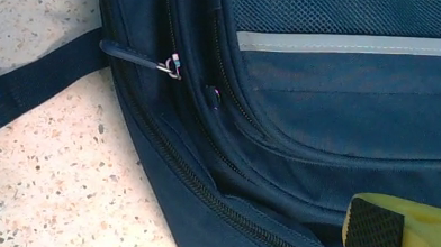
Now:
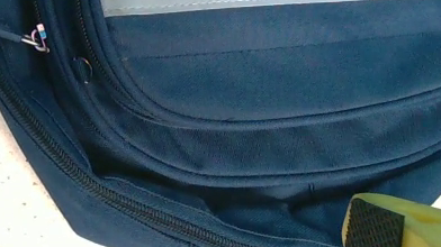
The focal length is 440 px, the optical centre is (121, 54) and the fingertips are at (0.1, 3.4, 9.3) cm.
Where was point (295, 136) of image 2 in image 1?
[407, 181]
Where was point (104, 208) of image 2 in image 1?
[221, 226]
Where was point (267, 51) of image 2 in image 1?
[384, 95]
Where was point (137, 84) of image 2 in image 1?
[266, 113]
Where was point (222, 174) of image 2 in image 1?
[336, 208]
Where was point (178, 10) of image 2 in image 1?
[303, 50]
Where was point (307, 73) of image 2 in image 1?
[423, 120]
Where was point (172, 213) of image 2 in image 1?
[286, 240]
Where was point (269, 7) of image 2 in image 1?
[386, 55]
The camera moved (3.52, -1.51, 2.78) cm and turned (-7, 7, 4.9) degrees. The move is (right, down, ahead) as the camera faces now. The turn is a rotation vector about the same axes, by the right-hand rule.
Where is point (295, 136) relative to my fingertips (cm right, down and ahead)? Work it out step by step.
Match in image 1: (407, 181)
Lens distortion: too large to triangulate
Depth by eye ~ 20.8 cm
Right of the camera = (x - centre x) * depth / focal length = (295 - 121) * 20.8 / 440 = 8.2 cm
Down from the camera = (y - centre y) * depth / focal length = (136 - 54) * 20.8 / 440 = 3.9 cm
From the fingertips = (right, down, depth) - fingertips = (8.2, 3.9, 20.8) - (0.1, 3.4, 9.3) = (8.1, 0.5, 11.5) cm
Is that point where the fingertips would close? no
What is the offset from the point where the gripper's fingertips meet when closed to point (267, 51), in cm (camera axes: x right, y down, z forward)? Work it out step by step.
Match in image 1: (384, 95)
Lens distortion: small
Without the rotation = (384, 95) rotated by (7, -7, -4.9) degrees = (316, 21)
Shift in x = 316 - 267 = 49 px
Pixels from centre = 316 - 121 = 195 px
Depth = (focal length * move right - pixels from centre * move ahead) / shift = (440 * 3.52 - 195 * 2.78) / 49 = (1548.8 - 542.1) / 49 = 1006.7 / 49 = 20.5 cm
Right of the camera = (x - centre x) * depth / focal length = (267 - 121) * 20.5 / 440 = 6.8 cm
Down from the camera = (y - centre y) * depth / focal length = (51 - 54) * 20.5 / 440 = -0.1 cm
From the fingertips = (right, down, depth) - fingertips = (6.8, -0.1, 20.5) - (0.1, 3.4, 9.3) = (6.7, -3.5, 11.2) cm
Is that point where the fingertips would close? no
